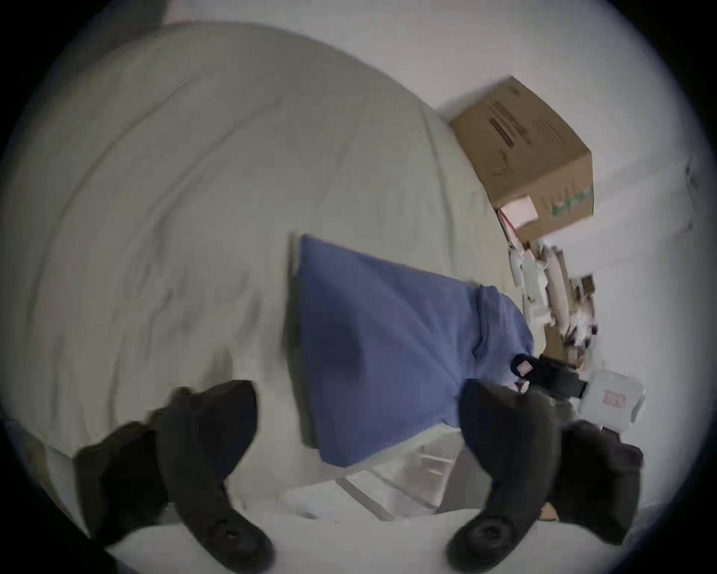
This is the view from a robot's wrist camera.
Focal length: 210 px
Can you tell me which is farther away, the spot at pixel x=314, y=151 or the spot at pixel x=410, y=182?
spot at pixel x=410, y=182

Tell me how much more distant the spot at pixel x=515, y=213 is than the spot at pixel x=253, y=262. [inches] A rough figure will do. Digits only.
21

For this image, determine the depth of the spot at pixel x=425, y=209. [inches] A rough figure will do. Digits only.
12

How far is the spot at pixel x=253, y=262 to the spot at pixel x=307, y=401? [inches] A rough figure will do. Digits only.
4

